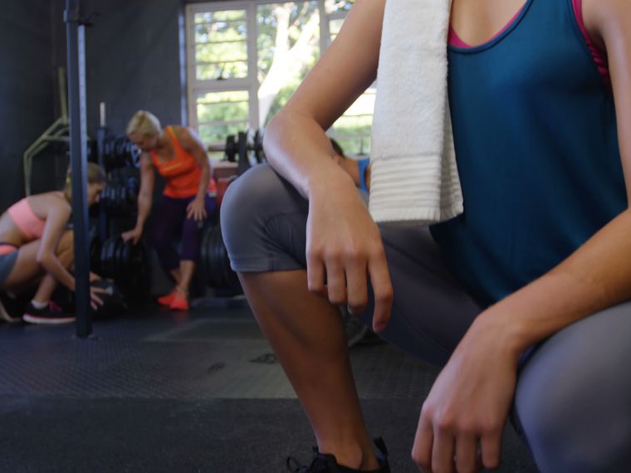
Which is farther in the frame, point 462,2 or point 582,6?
point 462,2

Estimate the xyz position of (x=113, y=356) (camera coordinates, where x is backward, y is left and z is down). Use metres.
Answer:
(-2.32, 0.74, 0.44)

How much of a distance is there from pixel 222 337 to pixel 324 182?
2.12 m

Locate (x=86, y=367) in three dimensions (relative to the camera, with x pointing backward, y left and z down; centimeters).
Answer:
(-213, 76, 44)

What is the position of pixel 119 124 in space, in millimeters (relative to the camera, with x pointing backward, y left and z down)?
(-4743, 1451, -832)

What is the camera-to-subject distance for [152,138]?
3.87 m

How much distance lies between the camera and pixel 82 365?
7.11 feet

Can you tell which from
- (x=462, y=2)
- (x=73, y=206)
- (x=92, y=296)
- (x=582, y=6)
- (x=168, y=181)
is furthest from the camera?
(x=168, y=181)

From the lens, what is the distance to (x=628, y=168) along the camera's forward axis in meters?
0.54

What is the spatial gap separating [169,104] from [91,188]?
3.83ft

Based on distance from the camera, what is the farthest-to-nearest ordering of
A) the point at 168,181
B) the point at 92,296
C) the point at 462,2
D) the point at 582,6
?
the point at 168,181 → the point at 92,296 → the point at 462,2 → the point at 582,6

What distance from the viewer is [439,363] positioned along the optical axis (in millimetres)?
846

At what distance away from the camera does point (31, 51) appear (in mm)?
4512

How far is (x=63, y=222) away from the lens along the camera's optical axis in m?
3.50

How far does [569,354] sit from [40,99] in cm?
477

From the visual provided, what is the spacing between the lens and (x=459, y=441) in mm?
473

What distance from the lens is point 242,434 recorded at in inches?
51.3

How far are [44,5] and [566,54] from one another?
16.1 ft

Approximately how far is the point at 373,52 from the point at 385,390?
107cm

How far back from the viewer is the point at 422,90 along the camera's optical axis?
2.20 ft

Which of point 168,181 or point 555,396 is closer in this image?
point 555,396

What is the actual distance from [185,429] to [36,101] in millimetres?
3862

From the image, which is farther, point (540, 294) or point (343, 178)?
point (343, 178)
